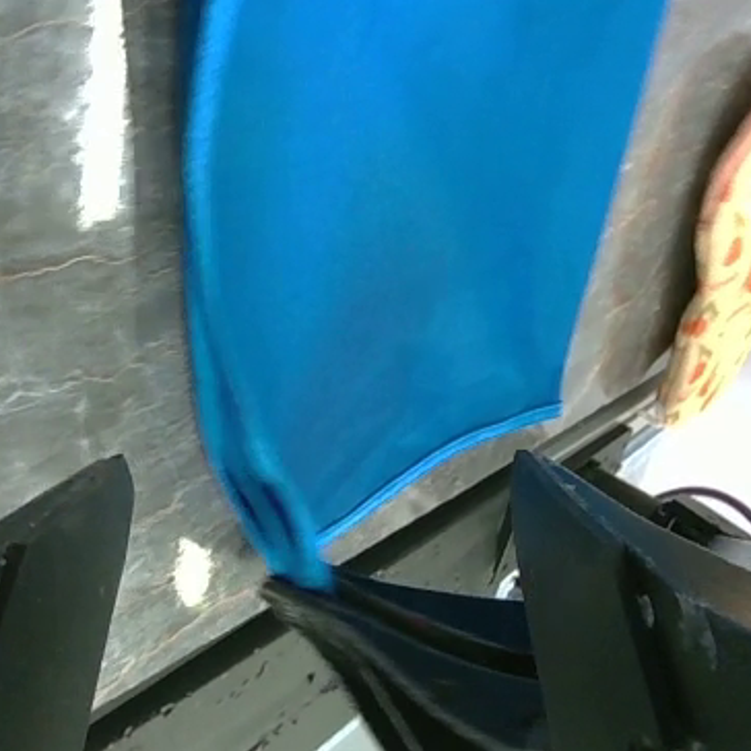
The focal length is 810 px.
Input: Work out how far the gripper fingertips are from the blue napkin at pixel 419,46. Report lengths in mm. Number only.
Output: 148
